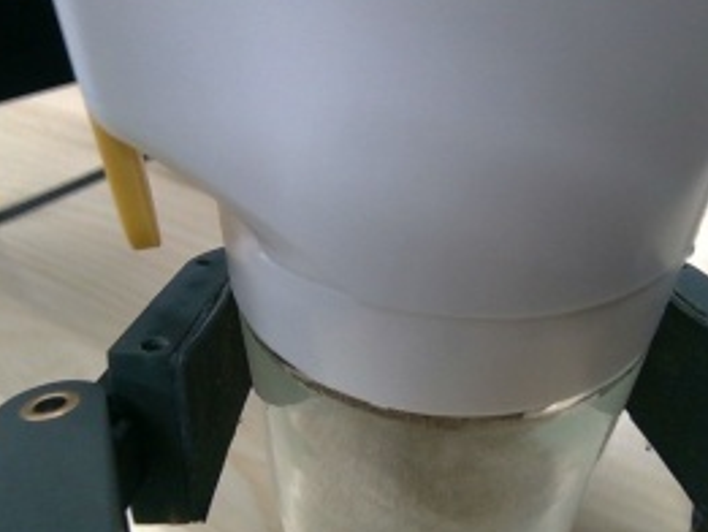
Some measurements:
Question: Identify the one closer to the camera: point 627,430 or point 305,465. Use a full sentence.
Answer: Depth-wise, of point 627,430 and point 305,465, the nearer is point 305,465.

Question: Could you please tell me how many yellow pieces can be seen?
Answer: Just one.

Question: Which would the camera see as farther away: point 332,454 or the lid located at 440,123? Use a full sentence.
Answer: From the camera's viewpoint, the farther of point 332,454 and the lid located at 440,123 is point 332,454.

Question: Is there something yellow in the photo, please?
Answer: Yes, there is.

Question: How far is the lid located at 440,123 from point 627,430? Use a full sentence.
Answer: From the lid located at 440,123 to point 627,430 it is 23.9 centimeters.

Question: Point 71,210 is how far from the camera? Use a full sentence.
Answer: In camera coordinates, point 71,210 has a depth of 38.7 centimeters.

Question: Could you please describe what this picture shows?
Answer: A dark gripper has its jaws on either side of a clear container with a large pale grey or white plastic top, above a light wood-look surface, with a yellow piece hanging down at the left.

